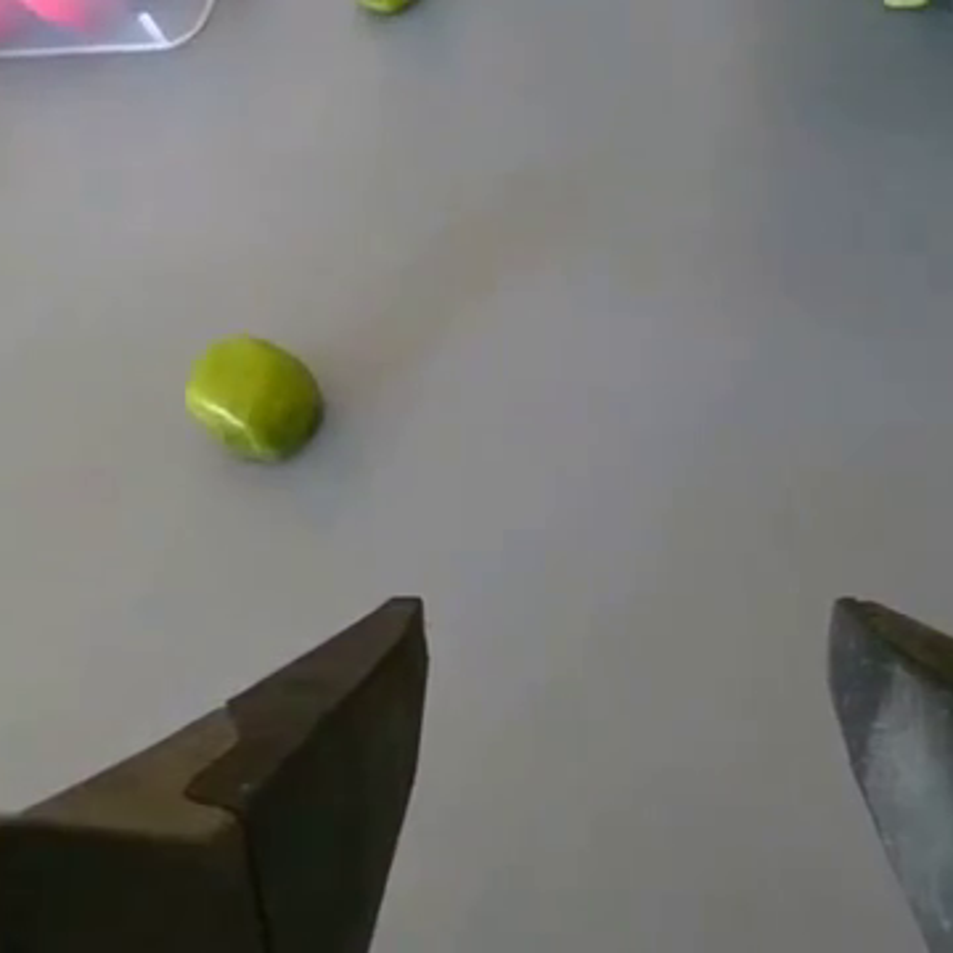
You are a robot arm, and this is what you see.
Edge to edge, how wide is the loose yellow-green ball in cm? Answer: Around 5 cm
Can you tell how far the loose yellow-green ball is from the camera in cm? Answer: Around 33 cm
